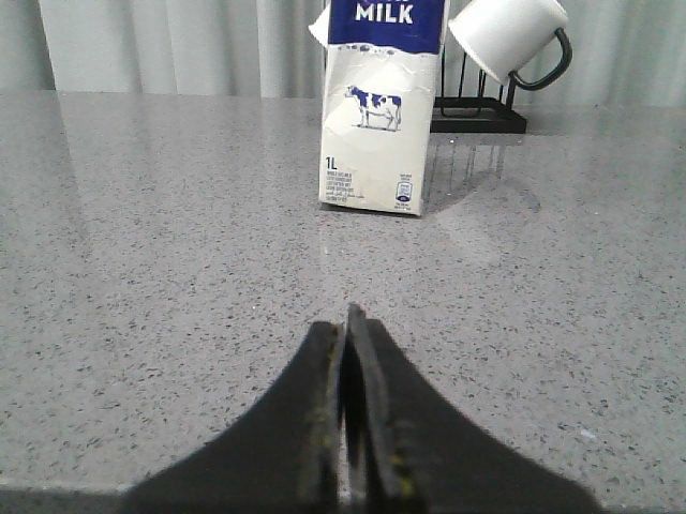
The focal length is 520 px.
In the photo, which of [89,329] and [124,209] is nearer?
[89,329]

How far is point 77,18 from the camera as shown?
28.11 inches

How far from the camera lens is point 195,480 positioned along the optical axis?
58 millimetres

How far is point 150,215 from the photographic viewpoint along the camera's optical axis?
0.37 metres

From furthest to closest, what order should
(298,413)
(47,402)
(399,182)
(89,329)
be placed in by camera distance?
(399,182), (89,329), (47,402), (298,413)

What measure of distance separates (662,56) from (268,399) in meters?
0.85

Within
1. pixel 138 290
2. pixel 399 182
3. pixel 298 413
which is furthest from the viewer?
pixel 399 182

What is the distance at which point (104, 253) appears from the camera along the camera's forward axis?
1.043ft

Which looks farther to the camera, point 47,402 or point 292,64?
point 292,64

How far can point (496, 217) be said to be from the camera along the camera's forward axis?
37.5 cm

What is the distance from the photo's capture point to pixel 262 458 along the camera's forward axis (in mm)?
64

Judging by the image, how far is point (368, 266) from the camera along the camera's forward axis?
0.31 m

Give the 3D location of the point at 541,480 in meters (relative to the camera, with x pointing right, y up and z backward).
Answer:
(0.023, -0.028, -0.061)

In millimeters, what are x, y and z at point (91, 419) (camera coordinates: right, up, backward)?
(-95, -70, -199)

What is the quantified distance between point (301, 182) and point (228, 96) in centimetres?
36.5

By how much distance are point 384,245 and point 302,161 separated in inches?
7.26

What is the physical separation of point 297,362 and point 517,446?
0.423 feet

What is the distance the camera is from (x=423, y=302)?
0.896 feet

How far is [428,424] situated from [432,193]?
1.158ft

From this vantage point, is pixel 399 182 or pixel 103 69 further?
pixel 103 69

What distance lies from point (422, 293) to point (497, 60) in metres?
0.35

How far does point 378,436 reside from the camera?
7.3 centimetres

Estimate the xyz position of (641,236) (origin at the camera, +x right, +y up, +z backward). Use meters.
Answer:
(0.196, -0.002, -0.350)
